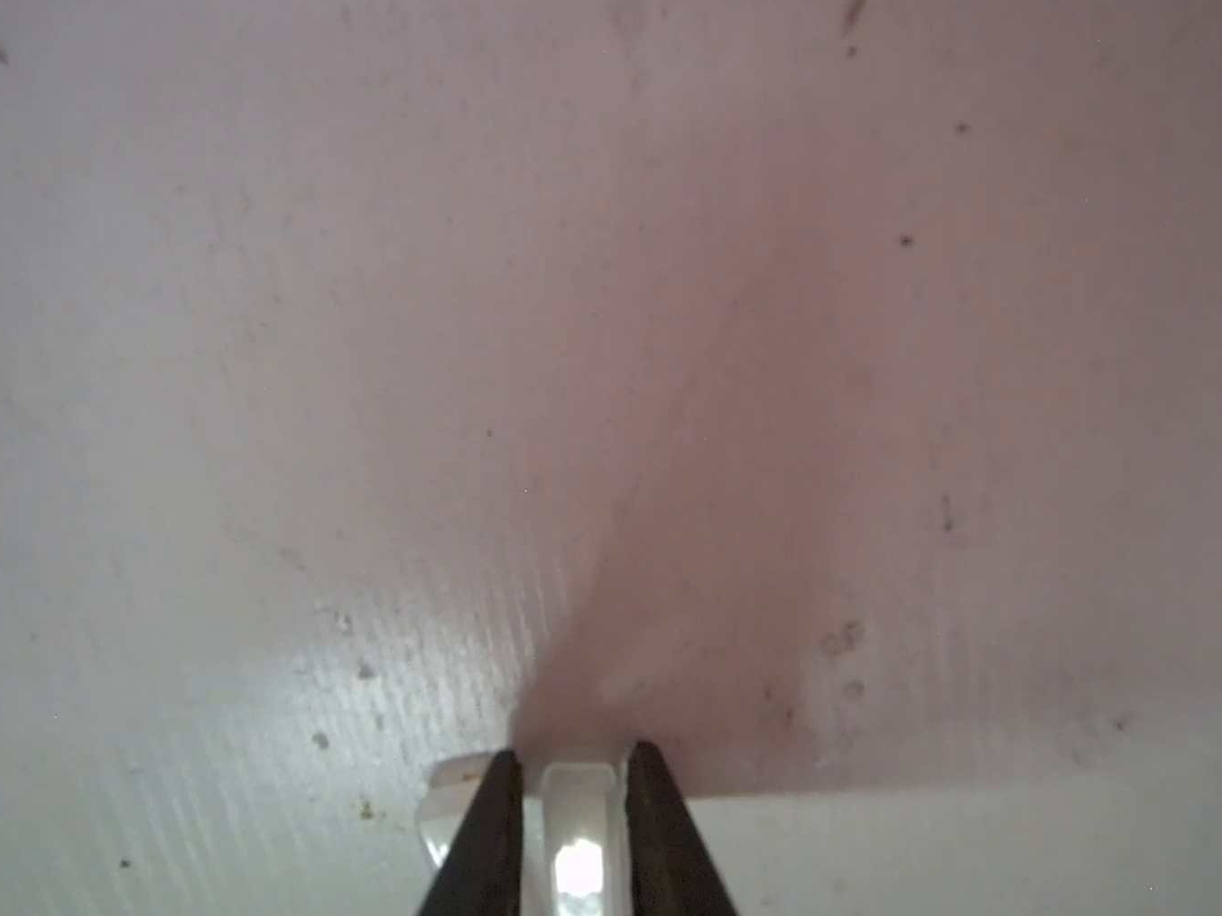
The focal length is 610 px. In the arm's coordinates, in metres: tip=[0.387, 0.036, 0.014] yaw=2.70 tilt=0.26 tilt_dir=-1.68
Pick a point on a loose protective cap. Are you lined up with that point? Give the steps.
Loose protective cap: pixel (580, 831)
Spot straight below the gripper: (584, 781)
Error right in the picture ~ -0.001 m
Error up in the picture ~ -0.008 m
Picture right, in the arm's axes = (cos(yaw), sin(yaw)) = (cos(2.70), sin(2.70)) = (-0.904, 0.427)
Picture up, in the arm's axes = (-sin(yaw), cos(yaw)) = (-0.427, -0.904)
Move = error right * picture right + error up * picture up = -0.001 * (-0.904, 0.427) + (-0.008) * (-0.427, -0.904) = (0.004, 0.007) m
Target = tip + move = (0.387, 0.036) + (0.004, 0.007) = (0.391, 0.043) m
Length of the move = sqrt(0.004**2 + 0.007**2) = 0.008 m
Lined up (within 0.02 m)? 0.008 < 0.02, so yes
